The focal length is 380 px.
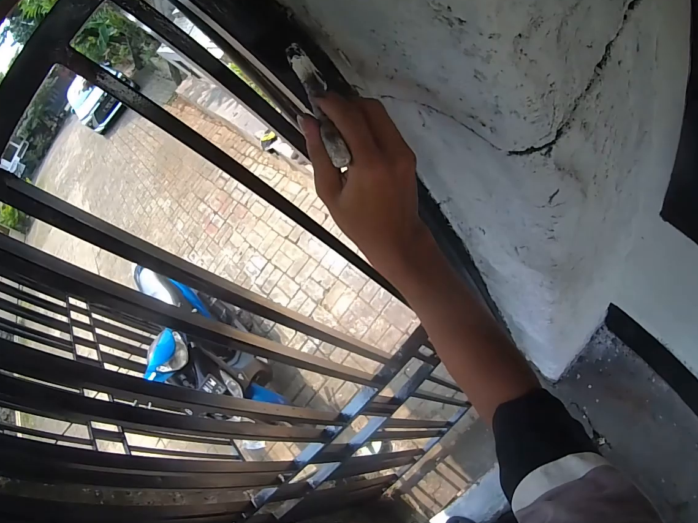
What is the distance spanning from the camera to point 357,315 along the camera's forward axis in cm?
244.7

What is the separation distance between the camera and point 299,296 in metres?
2.722

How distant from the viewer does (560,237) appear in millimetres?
389

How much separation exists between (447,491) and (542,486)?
1.884 meters

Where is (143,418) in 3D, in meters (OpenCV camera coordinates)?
(-1.123, 0.863, 1.727)

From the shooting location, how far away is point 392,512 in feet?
5.735

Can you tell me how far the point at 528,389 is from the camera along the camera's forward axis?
33.1 cm

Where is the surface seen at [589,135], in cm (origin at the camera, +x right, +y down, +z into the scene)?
(23.2, -12.3, 29.2)

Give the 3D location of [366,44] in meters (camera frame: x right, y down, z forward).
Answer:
(0.020, -0.192, 0.293)

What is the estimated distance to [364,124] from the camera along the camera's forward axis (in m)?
0.249

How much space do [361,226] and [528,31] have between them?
18.4cm

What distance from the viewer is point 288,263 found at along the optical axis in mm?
2902

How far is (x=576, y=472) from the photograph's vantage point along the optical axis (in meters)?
0.208

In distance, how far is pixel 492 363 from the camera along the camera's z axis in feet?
1.074
